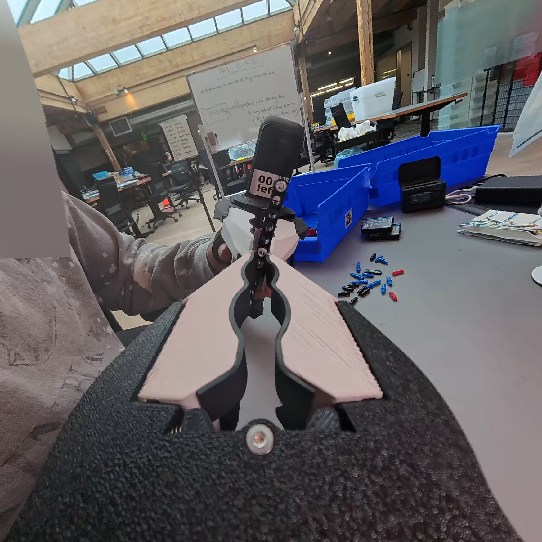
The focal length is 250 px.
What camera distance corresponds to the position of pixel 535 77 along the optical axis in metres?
3.659

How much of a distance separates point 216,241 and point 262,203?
0.064m

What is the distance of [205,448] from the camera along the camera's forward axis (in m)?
0.049

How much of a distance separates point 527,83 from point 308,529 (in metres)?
5.825

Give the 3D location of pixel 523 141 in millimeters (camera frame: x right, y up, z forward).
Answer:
(254, 129, 266)

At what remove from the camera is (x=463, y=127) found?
4.818 meters

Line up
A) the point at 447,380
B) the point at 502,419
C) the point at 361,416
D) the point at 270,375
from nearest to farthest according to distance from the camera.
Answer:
the point at 361,416, the point at 502,419, the point at 447,380, the point at 270,375

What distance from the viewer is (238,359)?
7.2cm

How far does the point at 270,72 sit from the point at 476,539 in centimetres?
268.3

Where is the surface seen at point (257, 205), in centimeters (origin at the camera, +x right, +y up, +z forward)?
(-1.4, 6.6, 25.7)

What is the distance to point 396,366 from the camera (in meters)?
0.072

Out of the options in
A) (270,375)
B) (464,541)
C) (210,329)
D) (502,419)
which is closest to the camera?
(464,541)

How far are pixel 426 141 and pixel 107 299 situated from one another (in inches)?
35.00

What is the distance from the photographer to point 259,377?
25.8 centimetres

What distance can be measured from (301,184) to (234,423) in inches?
23.41

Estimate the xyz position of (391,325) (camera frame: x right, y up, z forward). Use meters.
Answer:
(0.132, -0.060, 0.278)

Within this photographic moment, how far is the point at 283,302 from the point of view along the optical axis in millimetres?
98

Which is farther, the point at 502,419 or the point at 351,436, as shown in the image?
the point at 502,419

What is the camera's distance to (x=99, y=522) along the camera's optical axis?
3.9 centimetres

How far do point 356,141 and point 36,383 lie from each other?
272.8 cm

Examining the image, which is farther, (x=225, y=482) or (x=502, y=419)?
(x=502, y=419)

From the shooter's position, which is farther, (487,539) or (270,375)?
(270,375)

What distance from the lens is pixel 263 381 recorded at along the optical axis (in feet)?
0.826
